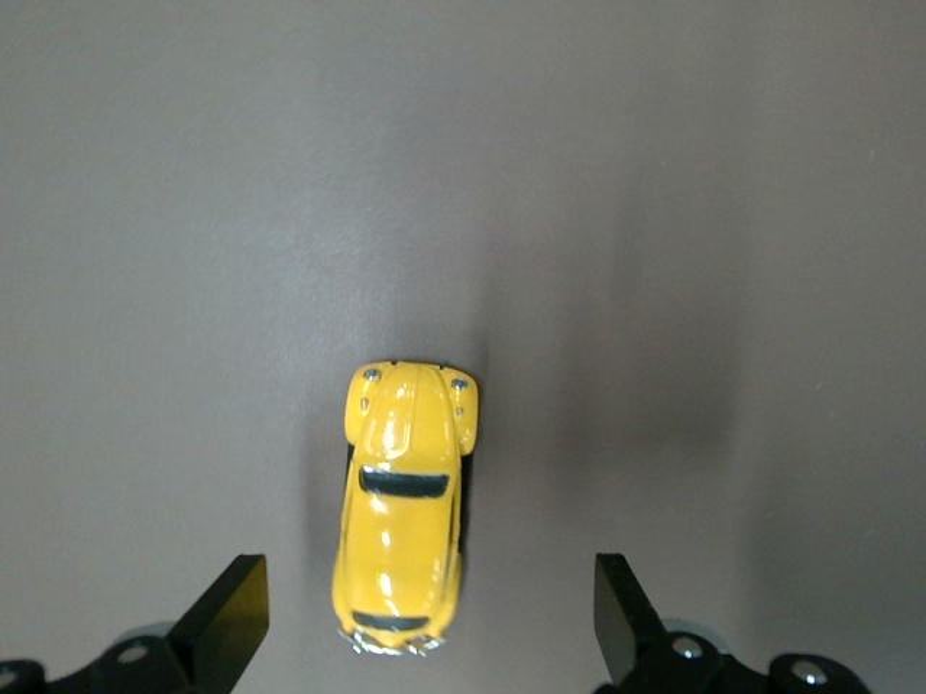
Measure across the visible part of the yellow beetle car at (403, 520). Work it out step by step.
Real span ≈ 10.5 cm
Edges: (394, 654), (415, 363)
Span in pixels = √((415 − 394)² + (654 − 363)²) = 292 px
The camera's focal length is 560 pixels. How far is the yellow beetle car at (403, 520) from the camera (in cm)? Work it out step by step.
Depth = focal length × real span ÷ span in pixels = 560 × 10.5 ÷ 292 = 20.1 cm
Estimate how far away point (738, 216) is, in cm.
21.4
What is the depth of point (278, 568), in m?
0.22
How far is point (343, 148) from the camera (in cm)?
20.6
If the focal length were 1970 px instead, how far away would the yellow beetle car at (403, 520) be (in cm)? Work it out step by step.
Depth = focal length × real span ÷ span in pixels = 1970 × 10.5 ÷ 292 = 70.8 cm
